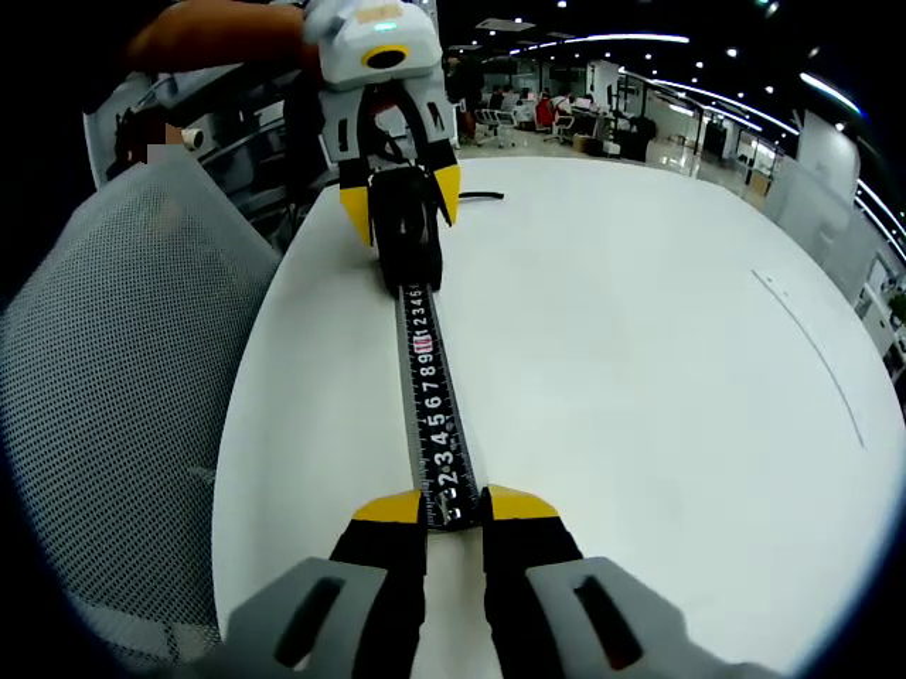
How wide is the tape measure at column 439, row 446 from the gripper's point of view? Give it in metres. 0.025 metres
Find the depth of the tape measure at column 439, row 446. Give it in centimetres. 13.0 centimetres
